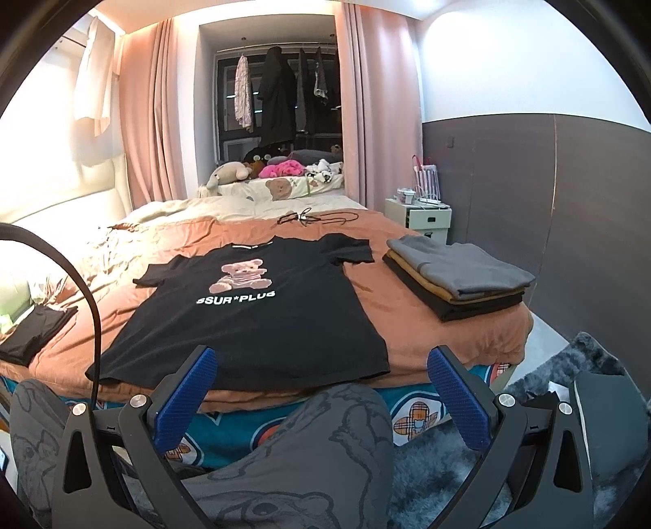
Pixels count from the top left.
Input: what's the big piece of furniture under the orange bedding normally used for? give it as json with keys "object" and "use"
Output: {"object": "bed", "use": "sleeping or resting on"}
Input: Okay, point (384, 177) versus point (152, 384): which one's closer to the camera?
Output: Point (152, 384)
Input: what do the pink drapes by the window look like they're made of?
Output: they look like they're made of fabric.
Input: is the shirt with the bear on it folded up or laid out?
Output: it's laid out flat on the bed with its sleeves spread.
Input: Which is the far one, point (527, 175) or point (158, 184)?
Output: Point (158, 184)
